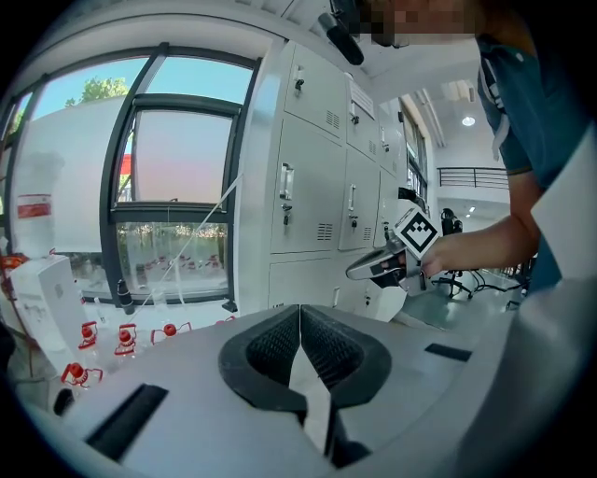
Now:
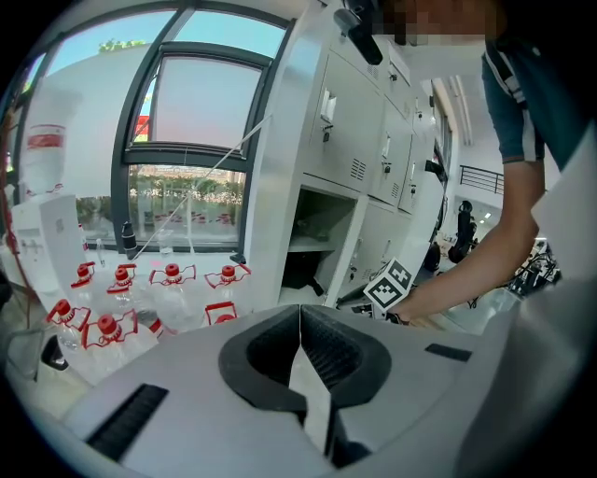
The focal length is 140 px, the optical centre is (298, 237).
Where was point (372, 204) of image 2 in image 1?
[345, 255]
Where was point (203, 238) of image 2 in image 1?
[195, 287]
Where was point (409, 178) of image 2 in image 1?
[382, 216]
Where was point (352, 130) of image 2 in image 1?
[313, 197]
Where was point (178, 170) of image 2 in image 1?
[163, 227]
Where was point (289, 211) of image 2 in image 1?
[263, 288]
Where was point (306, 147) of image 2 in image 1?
[269, 230]
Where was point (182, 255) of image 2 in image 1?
[176, 307]
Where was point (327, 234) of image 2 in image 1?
hidden
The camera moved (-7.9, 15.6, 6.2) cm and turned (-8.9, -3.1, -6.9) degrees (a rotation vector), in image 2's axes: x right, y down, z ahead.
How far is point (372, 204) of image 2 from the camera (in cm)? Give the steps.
Same point in image 1: (345, 255)
Lens distortion: too large to triangulate
Depth by eye ≈ 55.4 cm
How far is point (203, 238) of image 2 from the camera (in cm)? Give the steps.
Same point in image 1: (195, 287)
Lens distortion: too large to triangulate
Depth by eye ≈ 100.3 cm
